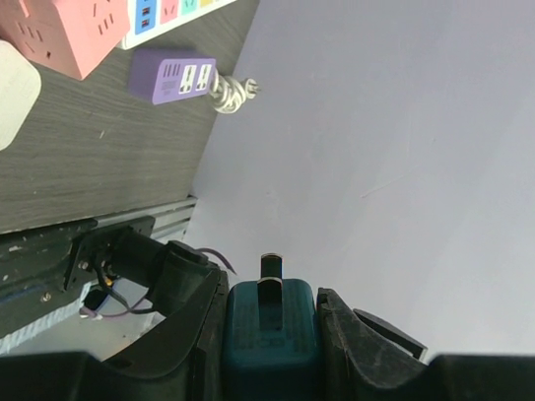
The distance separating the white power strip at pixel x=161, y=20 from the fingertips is 35.1 cm.
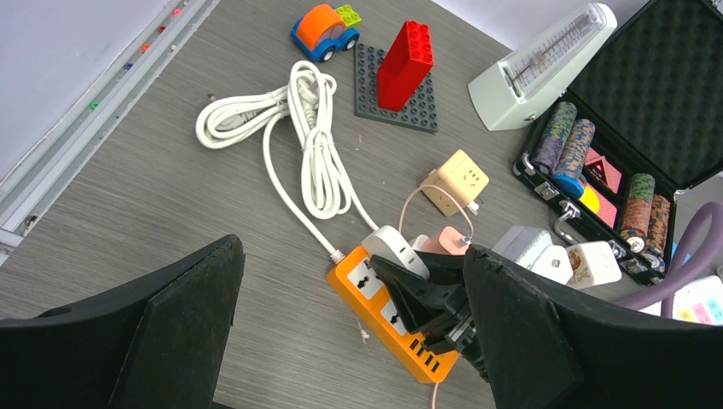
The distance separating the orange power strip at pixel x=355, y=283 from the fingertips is 23.6 cm.
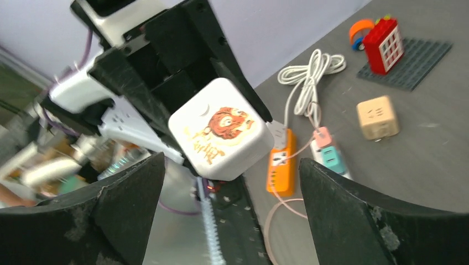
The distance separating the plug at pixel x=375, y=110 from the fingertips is 39.8 cm.
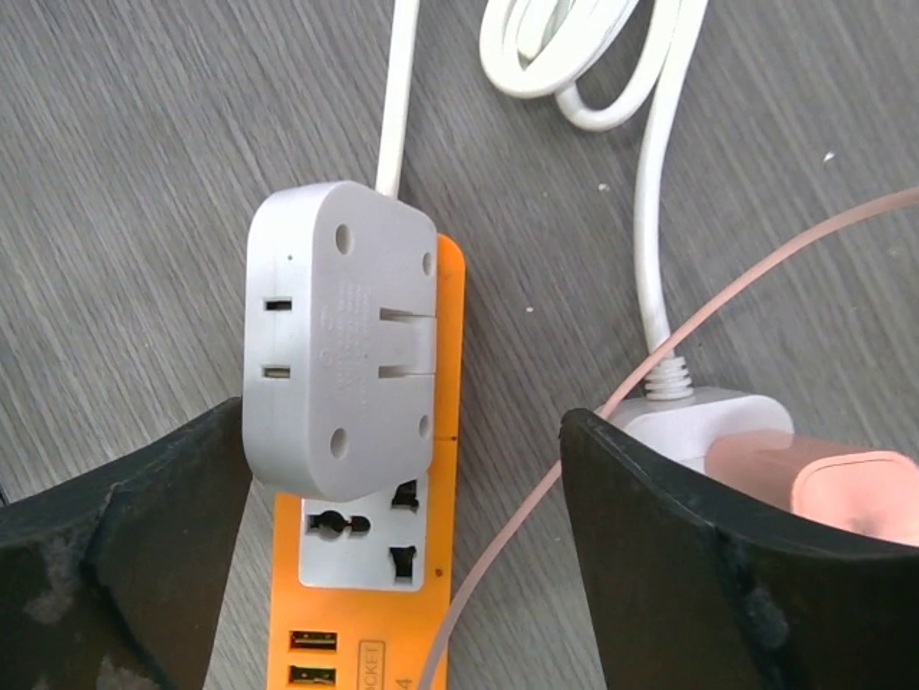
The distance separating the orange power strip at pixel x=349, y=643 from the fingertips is 6.7 cm.
